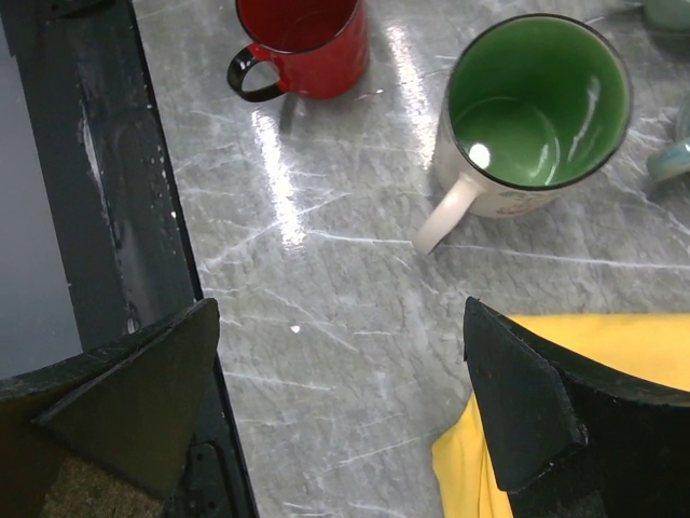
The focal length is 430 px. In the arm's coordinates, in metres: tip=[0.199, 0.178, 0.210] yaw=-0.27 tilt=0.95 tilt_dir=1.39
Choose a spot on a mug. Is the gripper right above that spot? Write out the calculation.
Mug: pixel (535, 112)
Where the gripper would land: (381, 296)
Offset right in the picture ~ 0.122 m
Offset up in the picture ~ 0.144 m
Picture right, in the arm's axes = (cos(yaw), sin(yaw)) = (cos(-0.27), sin(-0.27)) = (0.964, -0.267)
Picture up, in the arm's axes = (-sin(yaw), cos(yaw)) = (0.267, 0.964)
Move = offset right * picture right + offset up * picture up = 0.122 * (0.964, -0.267) + 0.144 * (0.267, 0.964) = (0.156, 0.106) m
New position = tip + move = (0.199, 0.178) + (0.156, 0.106) = (0.355, 0.284) m
Length of the move = sqrt(0.156**2 + 0.106**2) = 0.189 m
Lined up (within 0.02 m)? 0.189 >= 0.02, so no
